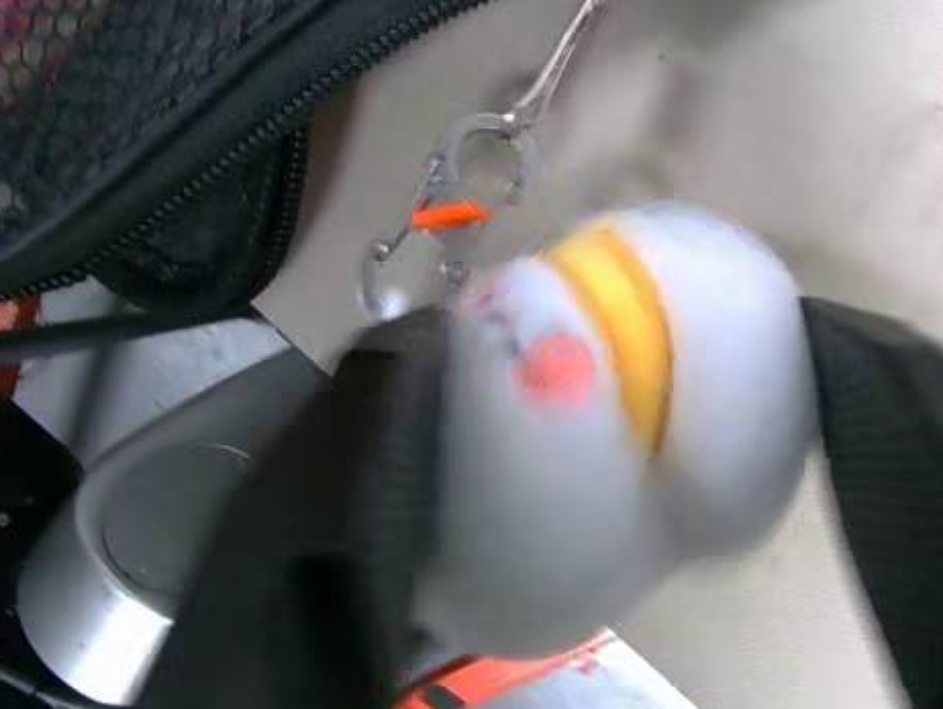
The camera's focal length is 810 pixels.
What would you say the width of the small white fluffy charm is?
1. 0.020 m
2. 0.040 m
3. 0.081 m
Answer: 2
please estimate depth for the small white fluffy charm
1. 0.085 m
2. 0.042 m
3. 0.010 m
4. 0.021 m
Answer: 1
